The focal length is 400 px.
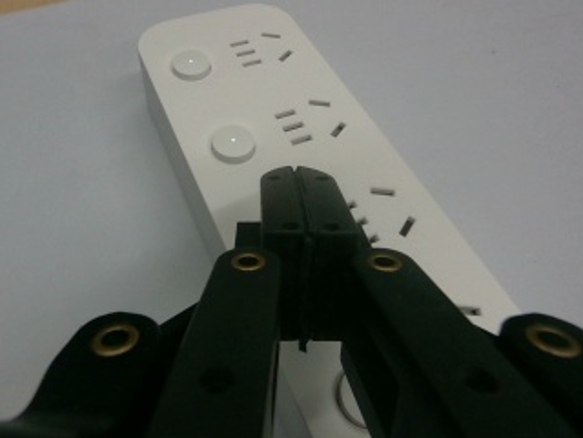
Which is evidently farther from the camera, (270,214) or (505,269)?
(505,269)

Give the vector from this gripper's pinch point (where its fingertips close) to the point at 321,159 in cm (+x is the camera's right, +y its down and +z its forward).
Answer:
(0.7, -2.2, 2.0)

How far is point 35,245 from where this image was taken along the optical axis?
0.454 ft

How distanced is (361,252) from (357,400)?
0.03 meters

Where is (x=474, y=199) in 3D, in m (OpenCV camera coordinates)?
(0.078, -0.008, 0.175)

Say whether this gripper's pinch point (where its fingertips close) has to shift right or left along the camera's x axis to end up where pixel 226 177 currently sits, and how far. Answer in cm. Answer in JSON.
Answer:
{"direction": "left", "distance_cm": 2.3}

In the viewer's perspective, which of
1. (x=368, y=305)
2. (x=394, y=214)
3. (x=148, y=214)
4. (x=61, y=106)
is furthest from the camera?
(x=61, y=106)

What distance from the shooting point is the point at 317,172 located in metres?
0.10

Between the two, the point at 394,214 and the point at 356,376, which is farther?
the point at 394,214

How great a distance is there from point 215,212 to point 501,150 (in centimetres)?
14.5

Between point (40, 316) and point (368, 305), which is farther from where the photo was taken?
point (40, 316)

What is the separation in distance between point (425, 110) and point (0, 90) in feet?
0.67

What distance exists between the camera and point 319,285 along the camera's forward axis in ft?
0.27

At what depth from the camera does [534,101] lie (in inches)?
8.37

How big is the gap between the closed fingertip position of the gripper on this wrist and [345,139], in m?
0.04

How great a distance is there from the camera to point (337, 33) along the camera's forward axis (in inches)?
8.88

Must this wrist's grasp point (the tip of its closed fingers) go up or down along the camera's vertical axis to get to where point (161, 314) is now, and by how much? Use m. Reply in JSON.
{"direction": "down", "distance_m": 0.030}

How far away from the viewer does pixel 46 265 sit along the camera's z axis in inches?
5.32

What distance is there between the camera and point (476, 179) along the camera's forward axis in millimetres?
181

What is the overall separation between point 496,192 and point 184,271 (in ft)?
0.45

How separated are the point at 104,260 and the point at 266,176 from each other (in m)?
0.08

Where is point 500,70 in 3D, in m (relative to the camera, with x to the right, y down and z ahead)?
(0.114, -0.082, 0.223)

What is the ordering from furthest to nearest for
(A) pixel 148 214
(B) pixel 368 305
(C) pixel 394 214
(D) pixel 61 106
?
(D) pixel 61 106 > (A) pixel 148 214 > (C) pixel 394 214 > (B) pixel 368 305

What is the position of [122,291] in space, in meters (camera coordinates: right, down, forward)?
(-0.059, 0.025, 0.134)

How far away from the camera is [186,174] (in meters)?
0.14

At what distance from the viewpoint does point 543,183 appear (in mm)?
184

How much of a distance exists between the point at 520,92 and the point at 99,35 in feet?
0.73
